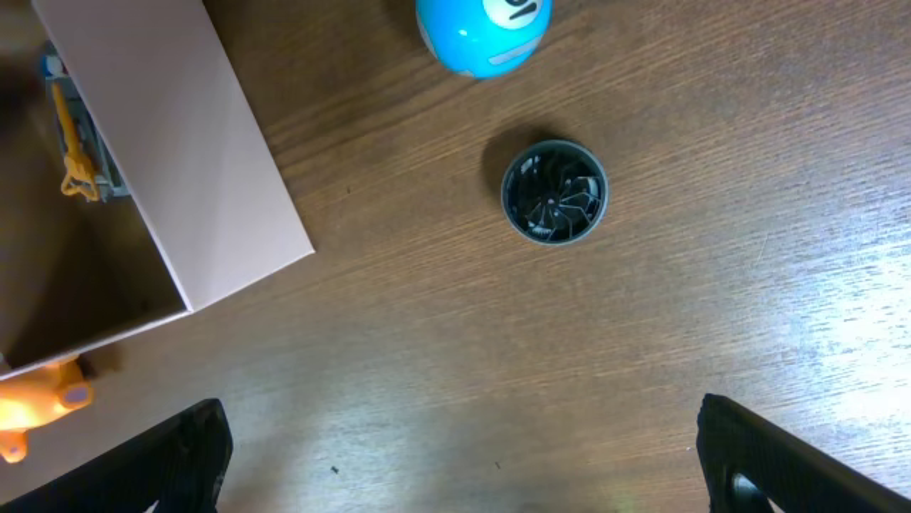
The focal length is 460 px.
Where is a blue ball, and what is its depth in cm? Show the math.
Location: (481, 34)
Opposite edges: (424, 39), (540, 39)
Span in the image = 540 - 424 = 116 px
True span: about 5.1 cm
Distance from the camera = focal length * true span / span in the image = 460 * 5.1 / 116 = 20.2 cm
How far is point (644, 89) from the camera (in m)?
0.23
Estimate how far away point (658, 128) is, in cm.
23.2
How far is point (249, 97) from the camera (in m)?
0.29
